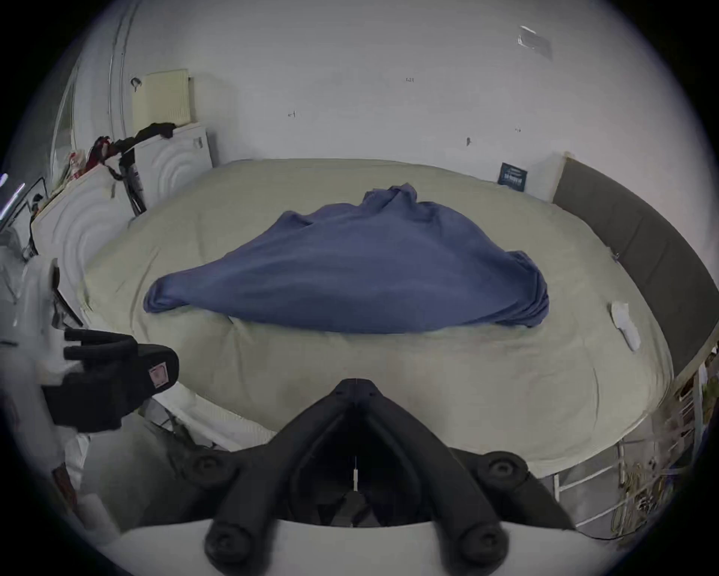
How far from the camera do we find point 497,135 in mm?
767

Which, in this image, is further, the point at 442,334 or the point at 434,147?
the point at 434,147

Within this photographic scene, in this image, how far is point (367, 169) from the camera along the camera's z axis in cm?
78.6

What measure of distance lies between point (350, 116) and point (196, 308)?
1.138 m

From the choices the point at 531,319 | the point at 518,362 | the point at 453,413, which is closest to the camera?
the point at 453,413

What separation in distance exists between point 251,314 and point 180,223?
18.49 inches

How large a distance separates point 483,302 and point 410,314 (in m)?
0.101

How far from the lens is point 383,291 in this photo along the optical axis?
257 millimetres

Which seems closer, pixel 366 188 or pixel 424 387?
pixel 424 387

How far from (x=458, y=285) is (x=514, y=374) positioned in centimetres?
13.7

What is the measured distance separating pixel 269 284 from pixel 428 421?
0.238 metres

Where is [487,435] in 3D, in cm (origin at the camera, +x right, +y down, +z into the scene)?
(12.9, 14.8, 15.6)

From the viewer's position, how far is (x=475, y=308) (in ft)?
0.795

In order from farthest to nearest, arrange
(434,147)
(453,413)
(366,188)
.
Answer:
(434,147) > (366,188) > (453,413)

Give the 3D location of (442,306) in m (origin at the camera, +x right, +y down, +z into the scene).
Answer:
(0.101, 0.022, 0.246)

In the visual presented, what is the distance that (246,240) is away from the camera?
1.201ft

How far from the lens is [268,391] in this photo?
0.190 meters

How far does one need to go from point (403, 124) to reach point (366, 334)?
1.107m

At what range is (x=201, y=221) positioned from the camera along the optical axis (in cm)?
43.0

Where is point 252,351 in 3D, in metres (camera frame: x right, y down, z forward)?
(-0.124, 0.073, 0.220)

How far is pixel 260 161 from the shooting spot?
3.297 feet

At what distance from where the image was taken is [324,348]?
0.229m
